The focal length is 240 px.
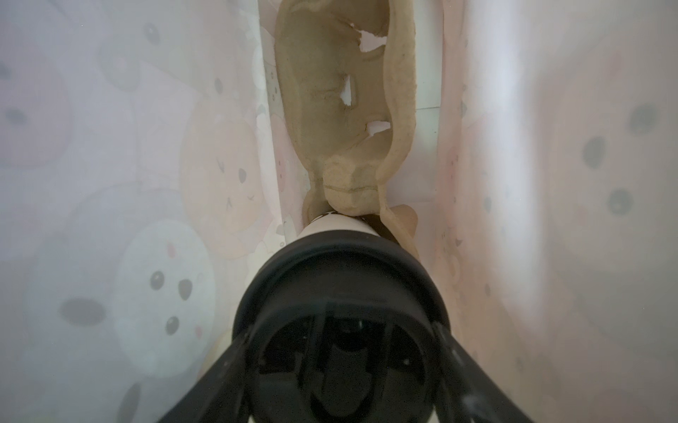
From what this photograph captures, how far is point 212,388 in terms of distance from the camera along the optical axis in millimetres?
67

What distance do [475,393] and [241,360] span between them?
0.237ft

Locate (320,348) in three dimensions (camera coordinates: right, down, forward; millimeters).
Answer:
(-6, 43, 76)

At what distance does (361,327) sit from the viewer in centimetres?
7.6

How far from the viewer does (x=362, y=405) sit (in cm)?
8.2

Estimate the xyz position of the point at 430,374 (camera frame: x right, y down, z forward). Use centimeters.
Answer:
(2.9, 5.1, 7.7)

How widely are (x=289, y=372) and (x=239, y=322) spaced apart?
0.03m

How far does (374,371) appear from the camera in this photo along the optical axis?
78 mm

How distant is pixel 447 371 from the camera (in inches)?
3.13

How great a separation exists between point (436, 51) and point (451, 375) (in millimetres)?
174

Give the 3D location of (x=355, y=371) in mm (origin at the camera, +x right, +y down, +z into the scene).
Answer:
(5, 52, 78)

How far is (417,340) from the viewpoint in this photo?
0.241 feet

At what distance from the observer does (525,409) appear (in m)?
0.12

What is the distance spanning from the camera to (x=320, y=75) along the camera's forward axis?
0.538 ft

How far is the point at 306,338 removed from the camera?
7.6 cm

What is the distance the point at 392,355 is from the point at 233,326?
59 mm
